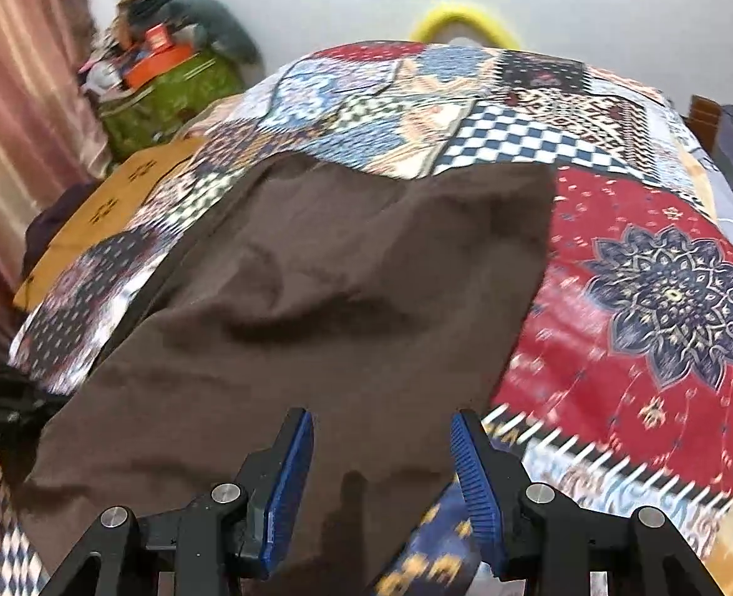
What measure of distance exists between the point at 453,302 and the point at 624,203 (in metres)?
0.157

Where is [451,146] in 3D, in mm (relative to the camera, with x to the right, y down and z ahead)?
(70, -128, 300)

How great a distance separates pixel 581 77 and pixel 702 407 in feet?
1.760

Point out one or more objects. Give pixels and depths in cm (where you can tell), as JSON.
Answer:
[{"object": "bedspread", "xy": [659, 301], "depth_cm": 16.8}, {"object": "yellow ring", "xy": [456, 14]}]

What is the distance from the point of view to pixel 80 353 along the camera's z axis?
0.305 m

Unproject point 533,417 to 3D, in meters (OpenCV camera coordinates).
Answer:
(0.081, 0.057, 0.168)

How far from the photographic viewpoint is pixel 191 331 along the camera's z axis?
0.206 meters

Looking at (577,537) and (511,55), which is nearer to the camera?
(577,537)

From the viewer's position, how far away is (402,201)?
228mm

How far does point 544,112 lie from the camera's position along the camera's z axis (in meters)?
0.444

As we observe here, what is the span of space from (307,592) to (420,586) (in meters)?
0.044

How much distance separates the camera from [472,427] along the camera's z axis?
0.329ft

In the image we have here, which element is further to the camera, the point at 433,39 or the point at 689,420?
the point at 433,39

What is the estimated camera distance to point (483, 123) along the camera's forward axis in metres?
0.307

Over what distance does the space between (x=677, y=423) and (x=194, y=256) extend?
320 millimetres

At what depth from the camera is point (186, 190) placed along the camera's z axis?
0.538 meters

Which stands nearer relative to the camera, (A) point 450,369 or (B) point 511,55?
(A) point 450,369

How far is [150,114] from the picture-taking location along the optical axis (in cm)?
128.8
